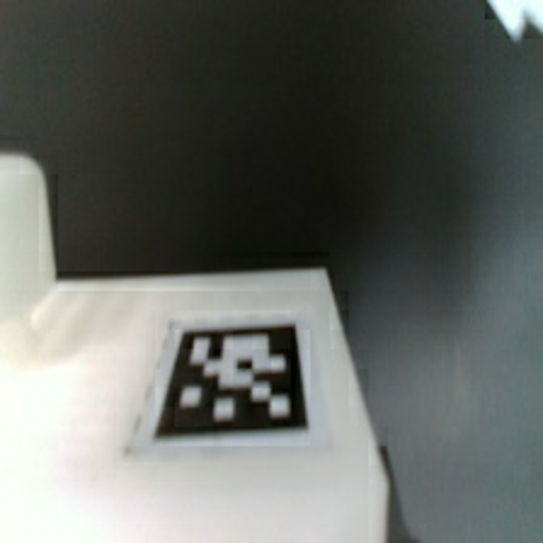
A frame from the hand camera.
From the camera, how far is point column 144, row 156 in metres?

Approximately 0.088 meters

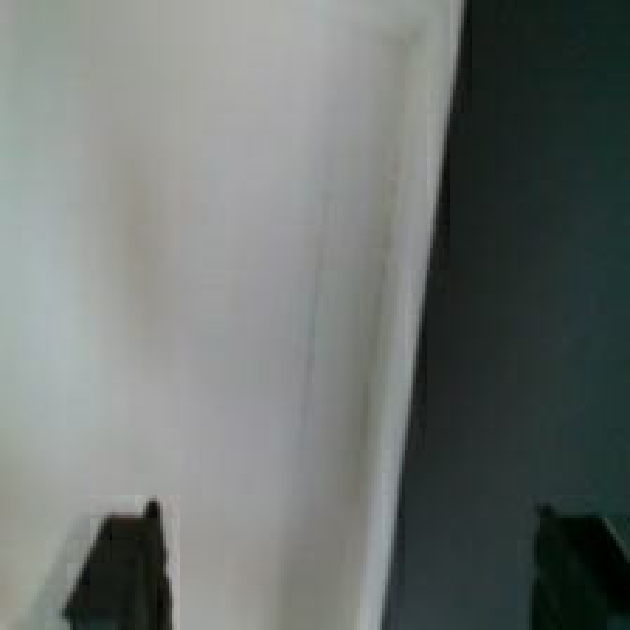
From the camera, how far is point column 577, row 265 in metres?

Approximately 0.193 meters

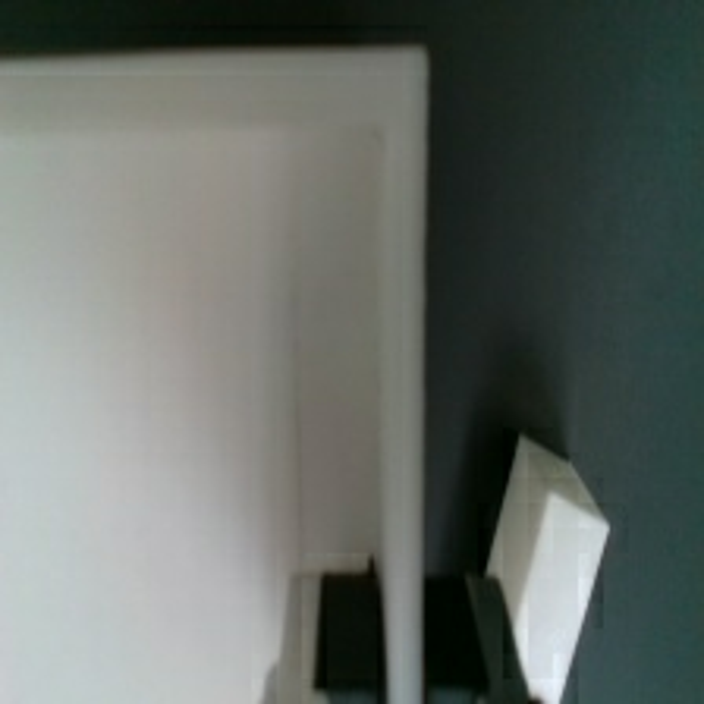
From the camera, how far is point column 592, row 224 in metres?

Approximately 0.174 meters

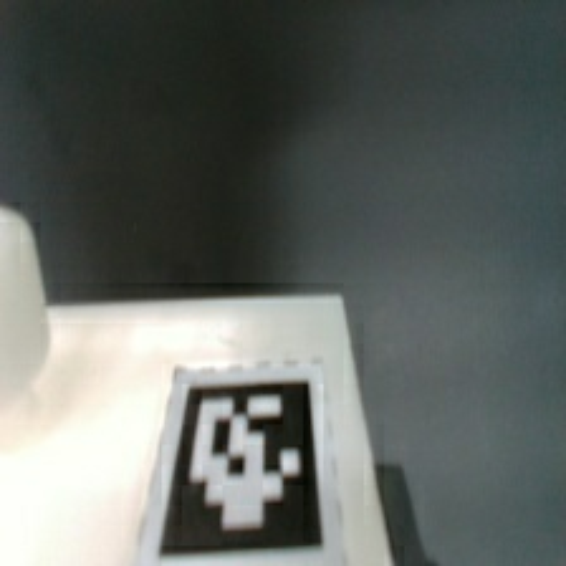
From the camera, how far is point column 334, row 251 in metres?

Approximately 0.129 meters

